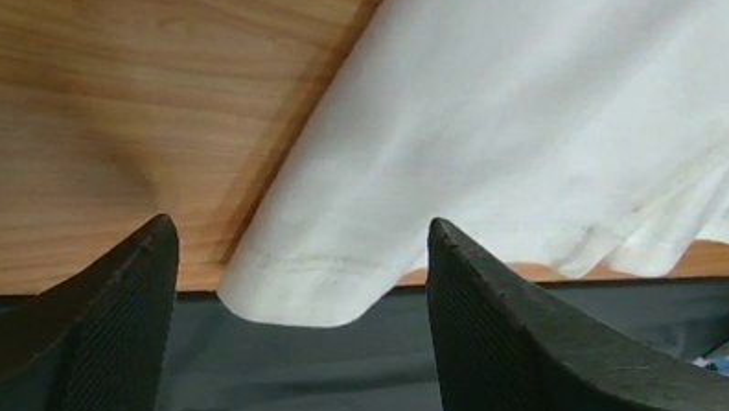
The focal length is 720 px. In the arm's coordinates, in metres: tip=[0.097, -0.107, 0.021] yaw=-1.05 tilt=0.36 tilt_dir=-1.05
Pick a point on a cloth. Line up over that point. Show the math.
Cloth: at (617, 63)
Going straight down, the gripper lands at: (285, 198)
Offset right in the picture ≈ 0.082 m
Offset up in the picture ≈ 0.012 m
Picture right, in the arm's axes = (cos(yaw), sin(yaw)) = (cos(-1.05), sin(-1.05)) = (0.498, -0.867)
Picture up, in the arm's axes = (-sin(yaw), cos(yaw)) = (0.867, 0.498)
Move = offset right × picture right + offset up × picture up = 0.082 × (0.498, -0.867) + 0.012 × (0.867, 0.498) = (0.051, -0.065) m
Goal = tip + move = (0.097, -0.107) + (0.051, -0.065) = (0.148, -0.172) m
Distance to move = √(0.051² + (-0.065)²) = 0.083 m
Lined up already (within 0.02 m)? 0.083 ≥ 0.02, so no
